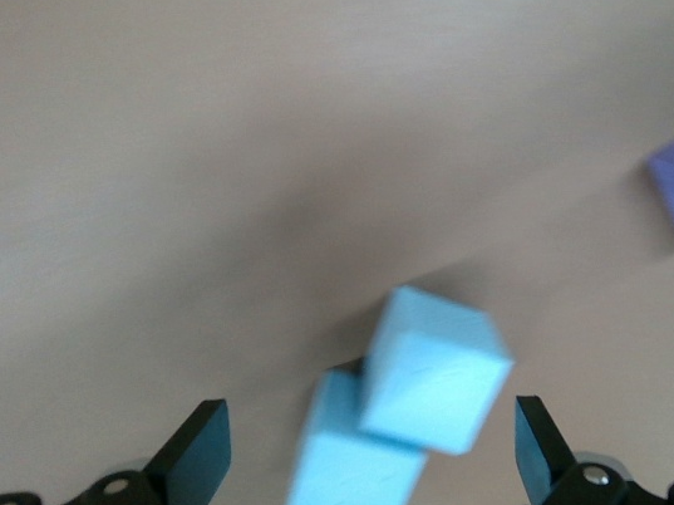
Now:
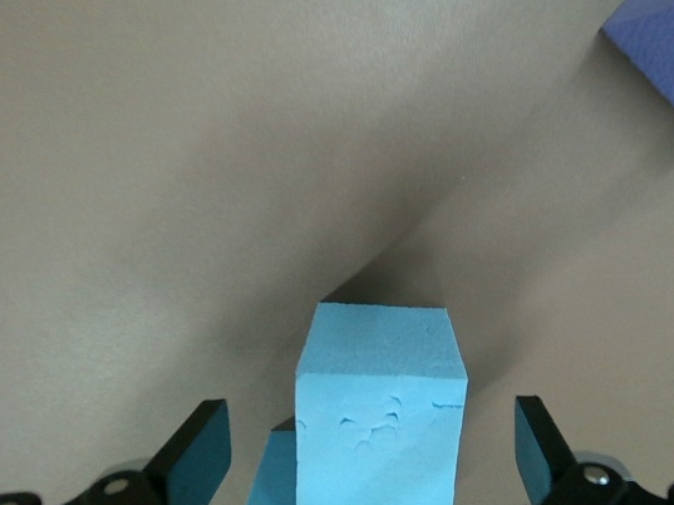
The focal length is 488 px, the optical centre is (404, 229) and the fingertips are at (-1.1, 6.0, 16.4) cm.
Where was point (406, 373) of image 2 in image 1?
[465, 349]
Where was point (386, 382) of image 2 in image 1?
[450, 351]
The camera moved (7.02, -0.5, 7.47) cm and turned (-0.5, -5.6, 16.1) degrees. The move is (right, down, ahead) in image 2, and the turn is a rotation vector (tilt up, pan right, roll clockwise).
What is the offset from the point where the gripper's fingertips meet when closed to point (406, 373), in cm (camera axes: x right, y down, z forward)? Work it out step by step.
Same point in image 1: (465, 349)
Lens distortion: small
Without the rotation = (465, 349) rotated by (0.5, 5.6, -16.1) degrees = (545, 318)
Shift in x = 545 - 406 = 139 px
Pixels from centre = 545 - 404 = 141 px
Depth = (focal length * move right - pixels from centre * move ahead) / shift = (488 * 7.02 - 141 * 7.47) / 139 = (3425.76 - 1053.27) / 139 = 2372.49 / 139 = 17.1 cm
Right of the camera = (x - centre x) * depth / focal length = (406 - 404) * 17.1 / 488 = 0.1 cm
Down from the camera = (y - centre y) * depth / focal length = (373 - 229) * 17.1 / 488 = 5.0 cm
Offset = (right, down, depth) - fingertips = (0.1, 5.0, 17.1) - (-1.1, 6.0, 16.4) = (1.2, -1.0, 0.7) cm
Between the fingers? maybe
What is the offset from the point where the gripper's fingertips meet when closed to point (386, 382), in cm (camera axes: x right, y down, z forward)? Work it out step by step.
Same point in image 1: (450, 351)
Lens distortion: small
Without the rotation = (450, 351) rotated by (0.5, 5.6, -16.1) degrees = (530, 324)
Shift in x = 530 - 386 = 144 px
Pixels from centre = 530 - 404 = 126 px
Depth = (focal length * move right - pixels from centre * move ahead) / shift = (488 * 7.02 - 126 * 7.47) / 144 = (3425.76 - 941.22) / 144 = 2484.54 / 144 = 17.3 cm
Right of the camera = (x - centre x) * depth / focal length = (386 - 404) * 17.3 / 488 = -0.6 cm
Down from the camera = (y - centre y) * depth / focal length = (382 - 229) * 17.3 / 488 = 5.4 cm
Offset = (right, down, depth) - fingertips = (-0.6, 5.4, 17.3) - (-1.1, 6.0, 16.4) = (0.5, -0.6, 0.9) cm
Between the fingers? maybe
